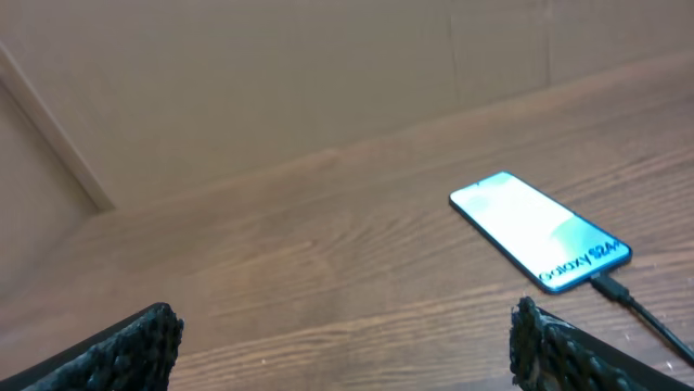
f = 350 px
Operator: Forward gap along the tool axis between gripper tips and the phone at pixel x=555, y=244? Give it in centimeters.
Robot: about 17.3 centimeters
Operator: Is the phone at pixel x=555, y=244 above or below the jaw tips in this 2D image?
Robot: above
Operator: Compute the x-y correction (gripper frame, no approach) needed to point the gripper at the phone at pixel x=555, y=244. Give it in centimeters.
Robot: right 17.3 centimeters and down 9.2 centimeters
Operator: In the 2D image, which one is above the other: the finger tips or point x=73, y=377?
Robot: the finger tips
